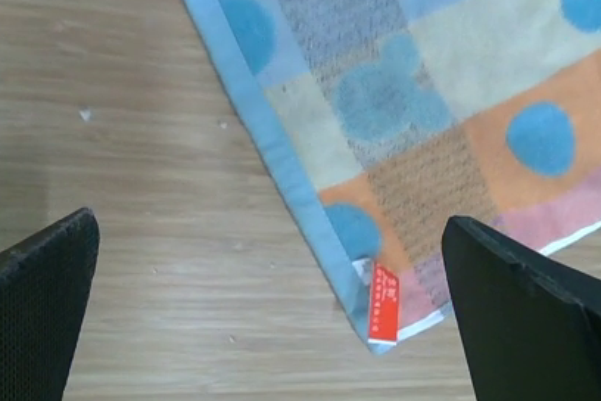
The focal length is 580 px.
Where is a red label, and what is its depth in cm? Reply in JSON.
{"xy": [383, 295], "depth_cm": 29.7}
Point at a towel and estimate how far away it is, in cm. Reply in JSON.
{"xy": [482, 11], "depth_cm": 31.6}
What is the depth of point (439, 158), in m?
0.318
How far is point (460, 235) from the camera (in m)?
0.138
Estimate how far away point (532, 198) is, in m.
0.333
